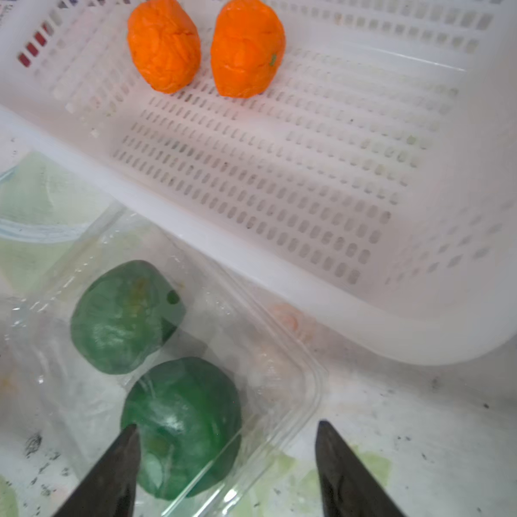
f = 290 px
To separate the orange fruit at (162, 36) from the gripper, is it good advice to move the orange fruit at (162, 36) toward the camera image's left?
a: yes
b: no
-> a: yes
Should the camera swing left or right to carry the orange fruit at (162, 36) away from the centre of the view?
a: left
b: right
-> b: right
